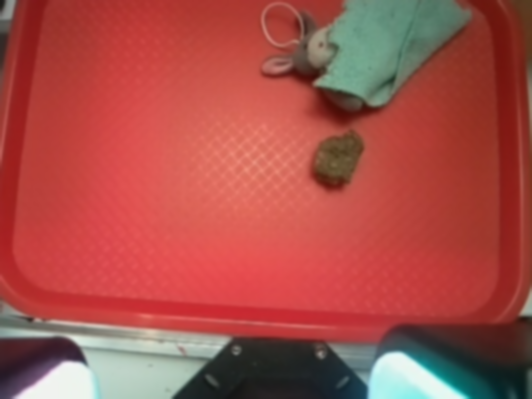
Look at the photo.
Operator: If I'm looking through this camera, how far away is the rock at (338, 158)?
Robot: about 274 mm
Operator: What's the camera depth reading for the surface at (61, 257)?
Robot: about 266 mm
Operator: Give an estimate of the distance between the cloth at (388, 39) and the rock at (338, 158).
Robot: about 94 mm
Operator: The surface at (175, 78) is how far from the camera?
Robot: about 294 mm
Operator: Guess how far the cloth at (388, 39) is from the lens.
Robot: about 281 mm
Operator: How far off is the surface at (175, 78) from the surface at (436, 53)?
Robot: about 209 mm
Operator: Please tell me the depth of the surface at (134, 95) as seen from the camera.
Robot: about 289 mm
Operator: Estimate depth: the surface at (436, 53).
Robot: about 314 mm
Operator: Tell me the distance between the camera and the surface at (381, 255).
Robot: about 286 mm
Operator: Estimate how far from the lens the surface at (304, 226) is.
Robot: about 284 mm
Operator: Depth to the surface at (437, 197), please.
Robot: about 296 mm
